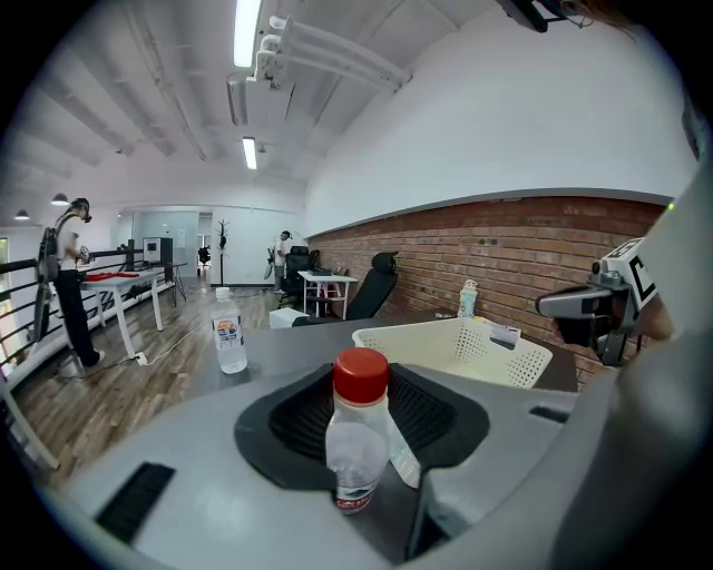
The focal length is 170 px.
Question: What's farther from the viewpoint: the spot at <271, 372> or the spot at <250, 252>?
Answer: The spot at <250, 252>

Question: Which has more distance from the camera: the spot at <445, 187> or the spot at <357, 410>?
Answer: The spot at <445, 187>

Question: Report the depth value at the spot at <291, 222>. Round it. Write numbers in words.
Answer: Four hundred thirty-two centimetres

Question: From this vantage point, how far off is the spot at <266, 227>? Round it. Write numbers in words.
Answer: Four hundred two centimetres

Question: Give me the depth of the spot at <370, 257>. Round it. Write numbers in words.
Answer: One hundred eighty-two centimetres

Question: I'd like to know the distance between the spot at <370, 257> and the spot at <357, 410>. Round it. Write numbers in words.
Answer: One hundred seventy-eight centimetres

